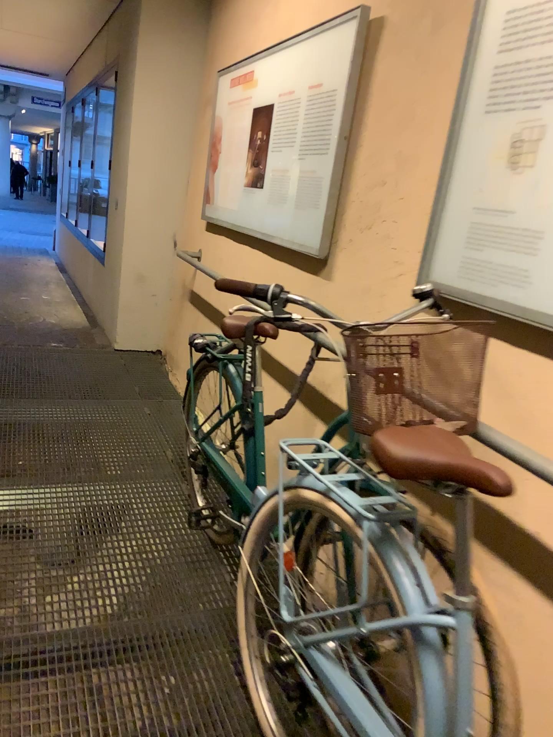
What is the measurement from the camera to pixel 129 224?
15.0 ft

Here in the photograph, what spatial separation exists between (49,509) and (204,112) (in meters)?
3.14

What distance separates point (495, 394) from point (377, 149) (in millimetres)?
1029

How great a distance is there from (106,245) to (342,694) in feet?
13.9

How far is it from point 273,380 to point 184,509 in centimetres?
66

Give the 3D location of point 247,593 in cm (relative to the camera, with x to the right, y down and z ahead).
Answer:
(-7, 61, 161)

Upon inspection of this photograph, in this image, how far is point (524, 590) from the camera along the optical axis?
138 cm

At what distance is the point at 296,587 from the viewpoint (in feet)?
4.80

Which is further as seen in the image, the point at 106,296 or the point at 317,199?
the point at 106,296

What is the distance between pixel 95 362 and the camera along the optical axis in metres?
4.30

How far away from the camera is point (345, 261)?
227 cm

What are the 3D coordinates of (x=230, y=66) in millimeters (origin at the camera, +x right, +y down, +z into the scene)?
(-273, -1784, 3697)

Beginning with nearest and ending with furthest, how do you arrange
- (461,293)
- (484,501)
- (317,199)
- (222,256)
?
1. (484,501)
2. (461,293)
3. (317,199)
4. (222,256)

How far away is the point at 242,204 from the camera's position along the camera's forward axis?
331 cm

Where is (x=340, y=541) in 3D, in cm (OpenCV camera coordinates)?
(16, 45, 152)

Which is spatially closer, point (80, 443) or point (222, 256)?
point (80, 443)

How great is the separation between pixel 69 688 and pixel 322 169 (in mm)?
1945

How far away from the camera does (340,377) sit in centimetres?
230

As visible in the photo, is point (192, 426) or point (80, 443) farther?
point (80, 443)

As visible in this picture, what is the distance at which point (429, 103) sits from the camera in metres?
1.84

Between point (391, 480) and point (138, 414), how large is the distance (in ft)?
7.43

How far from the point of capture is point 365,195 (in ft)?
7.07

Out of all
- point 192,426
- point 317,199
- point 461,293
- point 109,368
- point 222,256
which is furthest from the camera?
point 109,368
